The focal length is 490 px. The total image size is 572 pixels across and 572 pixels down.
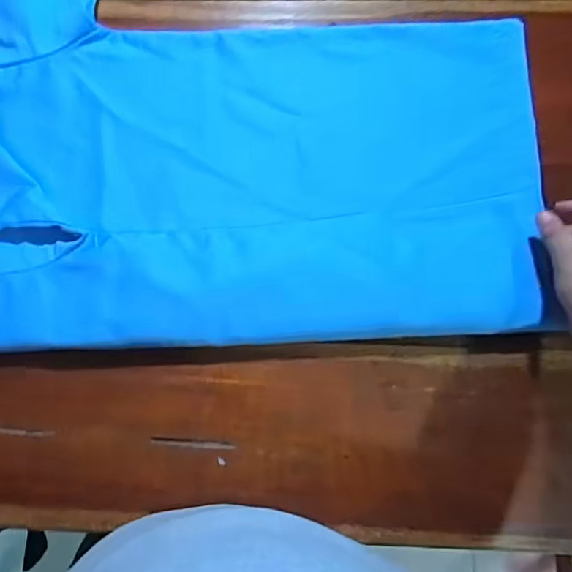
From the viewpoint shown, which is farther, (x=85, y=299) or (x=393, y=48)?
(x=393, y=48)

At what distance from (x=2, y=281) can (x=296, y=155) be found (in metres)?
0.33

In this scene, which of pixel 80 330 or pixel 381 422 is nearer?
pixel 80 330

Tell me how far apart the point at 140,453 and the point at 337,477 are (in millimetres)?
194

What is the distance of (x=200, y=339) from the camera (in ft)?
1.57

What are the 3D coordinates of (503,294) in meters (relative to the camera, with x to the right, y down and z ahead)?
(0.199, 0.011, 0.524)

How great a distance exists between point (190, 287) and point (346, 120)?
247 millimetres

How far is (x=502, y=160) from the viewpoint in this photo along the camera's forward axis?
1.838ft

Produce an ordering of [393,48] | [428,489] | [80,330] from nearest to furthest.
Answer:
[80,330] → [428,489] → [393,48]

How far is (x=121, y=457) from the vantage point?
45.7 centimetres

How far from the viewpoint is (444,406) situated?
52.2 cm

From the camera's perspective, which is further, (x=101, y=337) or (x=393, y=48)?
(x=393, y=48)

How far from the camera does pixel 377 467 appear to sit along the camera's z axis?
1.633ft

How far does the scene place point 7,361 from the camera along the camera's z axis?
446mm

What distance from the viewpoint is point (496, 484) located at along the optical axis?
0.51 m

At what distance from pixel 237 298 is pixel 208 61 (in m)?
0.27

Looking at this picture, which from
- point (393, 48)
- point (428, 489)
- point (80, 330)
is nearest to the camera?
point (80, 330)

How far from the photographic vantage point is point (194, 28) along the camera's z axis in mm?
555

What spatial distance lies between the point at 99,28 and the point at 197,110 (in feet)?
0.47

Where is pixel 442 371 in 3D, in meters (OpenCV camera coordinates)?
(0.148, 0.088, 0.527)

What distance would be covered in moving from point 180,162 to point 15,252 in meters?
0.20

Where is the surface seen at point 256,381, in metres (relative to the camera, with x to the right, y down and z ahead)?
(-0.034, 0.097, 0.494)

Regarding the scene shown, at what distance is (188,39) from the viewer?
548 millimetres
